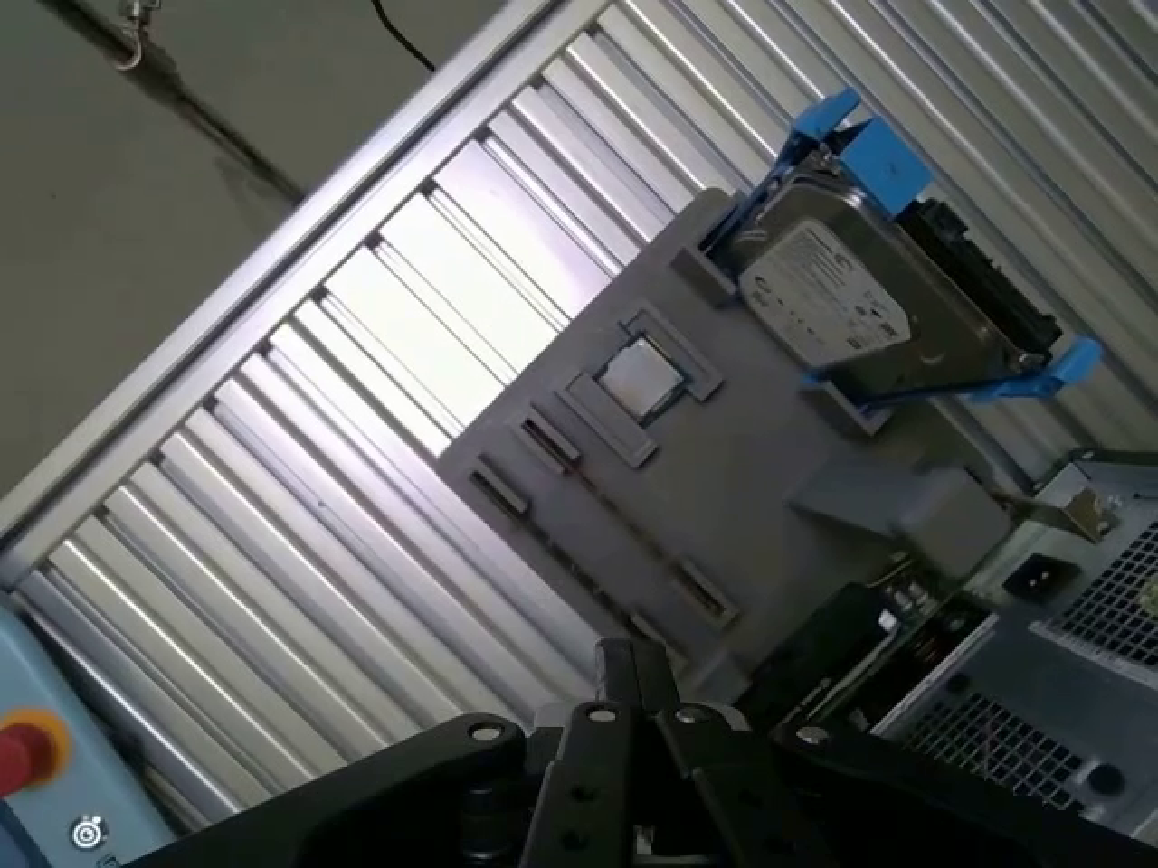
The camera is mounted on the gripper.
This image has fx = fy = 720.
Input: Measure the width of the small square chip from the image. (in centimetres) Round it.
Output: 3 centimetres
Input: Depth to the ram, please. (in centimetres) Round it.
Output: 30 centimetres
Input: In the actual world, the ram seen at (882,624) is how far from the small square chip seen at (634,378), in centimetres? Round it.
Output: 16 centimetres
